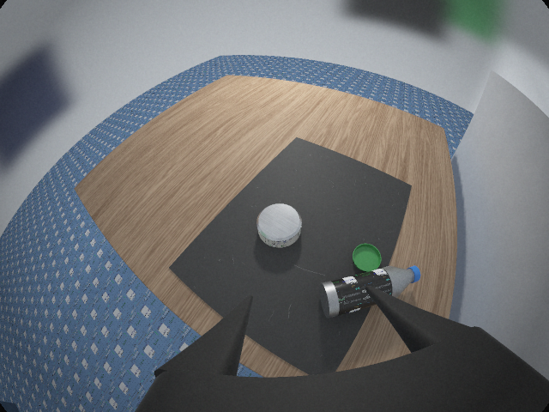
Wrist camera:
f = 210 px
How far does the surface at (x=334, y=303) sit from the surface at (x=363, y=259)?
Approx. 12.8 cm
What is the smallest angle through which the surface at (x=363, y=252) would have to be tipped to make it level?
Approx. 0°
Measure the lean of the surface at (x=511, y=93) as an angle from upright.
Approx. 0°
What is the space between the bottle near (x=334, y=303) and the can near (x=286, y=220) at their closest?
Approx. 9.7 cm
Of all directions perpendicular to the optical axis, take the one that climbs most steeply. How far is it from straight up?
Approx. 53°
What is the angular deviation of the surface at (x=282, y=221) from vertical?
Approx. 90°
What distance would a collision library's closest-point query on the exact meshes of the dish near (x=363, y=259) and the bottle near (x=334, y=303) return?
Approx. 1.0 cm
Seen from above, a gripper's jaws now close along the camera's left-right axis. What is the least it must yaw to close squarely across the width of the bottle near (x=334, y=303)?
Approx. 86°
